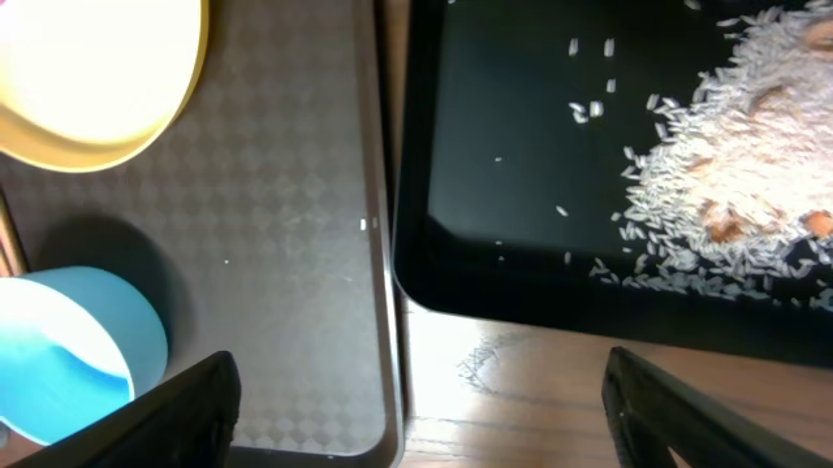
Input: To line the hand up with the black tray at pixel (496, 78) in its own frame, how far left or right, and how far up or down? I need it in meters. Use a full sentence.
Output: To line the gripper up with the black tray at pixel (496, 78) in its own frame, it should move 0.040 meters right and 0.054 meters up.
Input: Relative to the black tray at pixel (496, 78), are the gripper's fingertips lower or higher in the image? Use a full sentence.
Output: The gripper's fingertips are lower in the image.
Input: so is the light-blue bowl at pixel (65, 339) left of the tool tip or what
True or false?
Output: true
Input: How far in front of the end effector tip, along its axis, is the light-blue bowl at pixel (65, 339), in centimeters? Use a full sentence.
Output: The forward offset of the light-blue bowl at pixel (65, 339) from the gripper's fingertips along the gripper's pointing direction is 16.4 centimeters.
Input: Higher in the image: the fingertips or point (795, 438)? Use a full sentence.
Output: In the image, the fingertips appear higher than point (795, 438).
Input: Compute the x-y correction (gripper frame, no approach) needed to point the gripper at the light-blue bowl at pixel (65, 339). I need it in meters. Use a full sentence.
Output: Aligning the claw with the light-blue bowl at pixel (65, 339) in gripper coordinates takes 0.247 meters left and 0.122 meters down.
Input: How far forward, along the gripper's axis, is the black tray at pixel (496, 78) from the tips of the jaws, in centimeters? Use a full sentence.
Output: Along the tool axis, the black tray at pixel (496, 78) sits beyond the tool tip by 14.5 centimeters.
